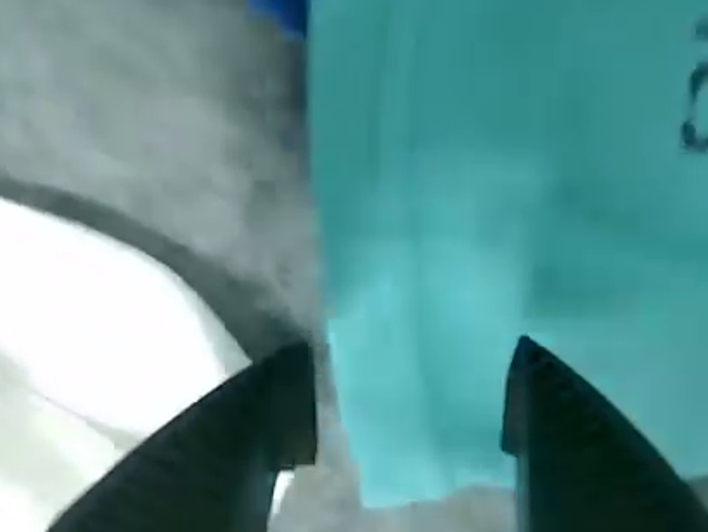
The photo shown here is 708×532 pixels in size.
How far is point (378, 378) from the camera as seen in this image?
0.153m

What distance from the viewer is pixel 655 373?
0.154m

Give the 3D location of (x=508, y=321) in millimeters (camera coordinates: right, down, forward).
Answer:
(29, 11, 150)

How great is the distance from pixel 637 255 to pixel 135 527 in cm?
10.0

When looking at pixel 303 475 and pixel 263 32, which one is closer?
pixel 263 32

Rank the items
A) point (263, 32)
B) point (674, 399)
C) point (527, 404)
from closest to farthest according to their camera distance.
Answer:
point (527, 404) < point (263, 32) < point (674, 399)

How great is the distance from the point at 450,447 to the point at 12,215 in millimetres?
96

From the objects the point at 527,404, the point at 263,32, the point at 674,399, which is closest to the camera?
the point at 527,404

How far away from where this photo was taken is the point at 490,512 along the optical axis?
0.579 ft

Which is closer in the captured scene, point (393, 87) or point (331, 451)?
point (393, 87)

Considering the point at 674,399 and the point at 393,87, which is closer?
the point at 393,87

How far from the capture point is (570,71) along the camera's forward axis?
13.1 centimetres

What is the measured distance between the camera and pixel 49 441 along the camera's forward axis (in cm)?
15.8

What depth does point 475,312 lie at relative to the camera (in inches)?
5.86

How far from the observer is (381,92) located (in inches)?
5.10

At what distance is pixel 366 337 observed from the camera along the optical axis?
0.490 feet

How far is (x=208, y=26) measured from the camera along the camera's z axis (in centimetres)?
13.4

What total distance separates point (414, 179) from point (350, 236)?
1.6 cm

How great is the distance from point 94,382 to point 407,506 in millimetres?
73

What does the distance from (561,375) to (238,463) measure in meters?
0.050

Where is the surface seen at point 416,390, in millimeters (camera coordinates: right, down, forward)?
(12, 24, 154)

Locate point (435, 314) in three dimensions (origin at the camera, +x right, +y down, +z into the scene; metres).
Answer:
(0.015, 0.009, 0.148)
